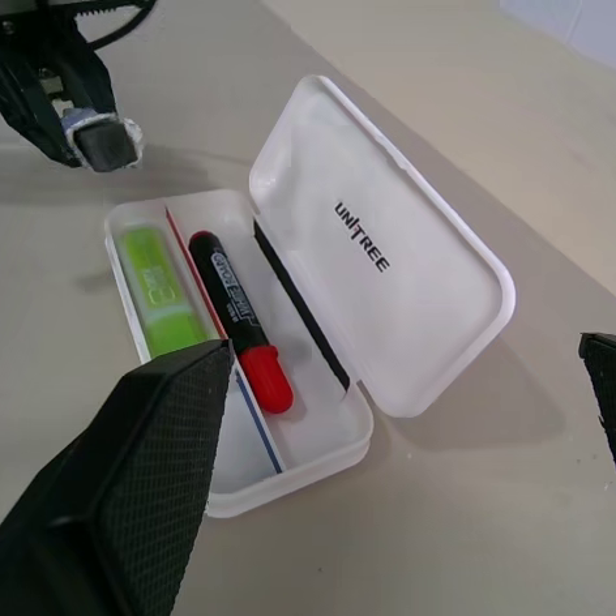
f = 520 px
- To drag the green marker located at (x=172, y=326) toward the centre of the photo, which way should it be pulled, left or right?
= right
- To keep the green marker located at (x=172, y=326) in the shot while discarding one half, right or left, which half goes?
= right
